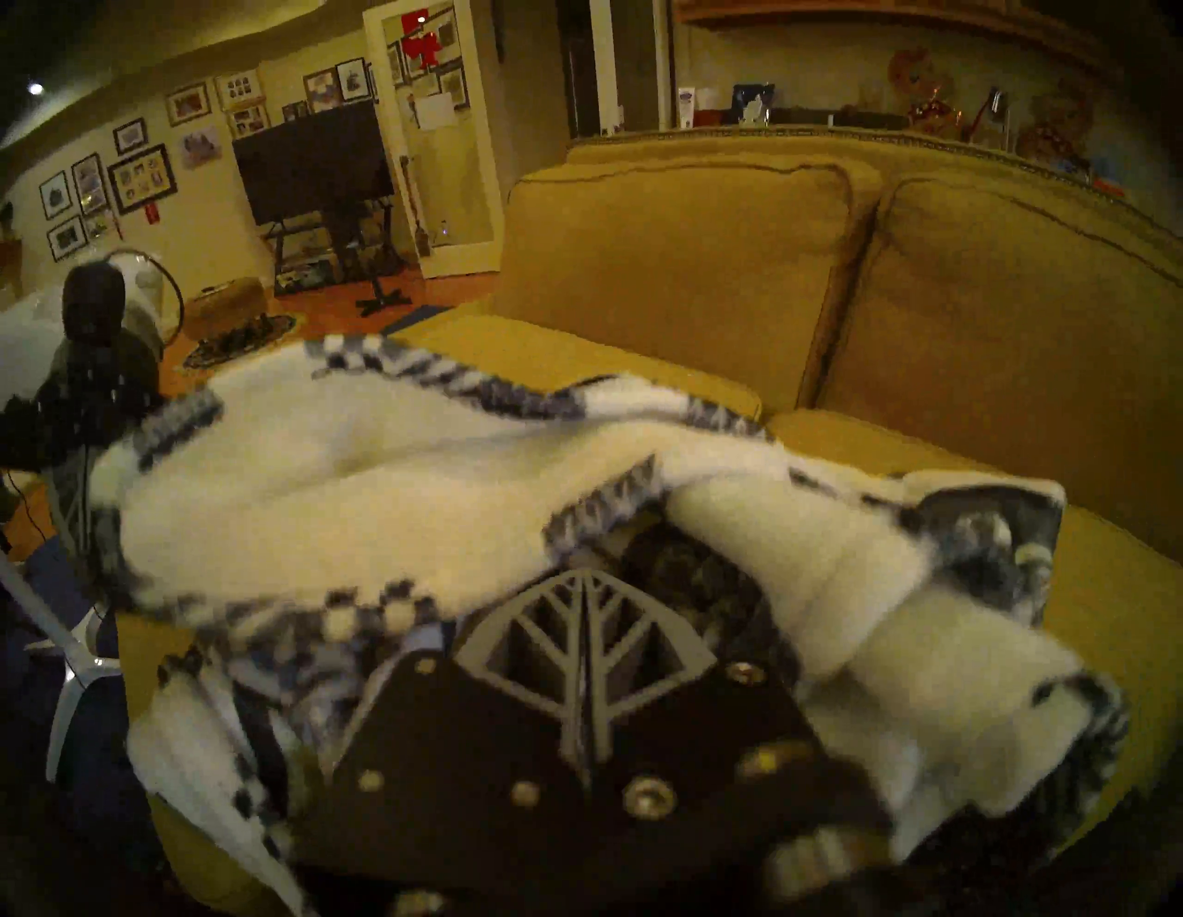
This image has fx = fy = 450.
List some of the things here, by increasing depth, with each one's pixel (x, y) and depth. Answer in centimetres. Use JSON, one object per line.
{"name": "teddy bear figurine", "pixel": [923, 94], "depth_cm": 129.7}
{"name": "white door", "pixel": [631, 43], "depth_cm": 166.9}
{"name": "black picture frame", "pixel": [396, 58], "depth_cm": 279.4}
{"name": "white door", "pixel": [431, 108], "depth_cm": 299.0}
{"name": "black flat-screen TV", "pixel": [335, 158], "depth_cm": 340.8}
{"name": "black TV stand", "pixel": [342, 223], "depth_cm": 364.7}

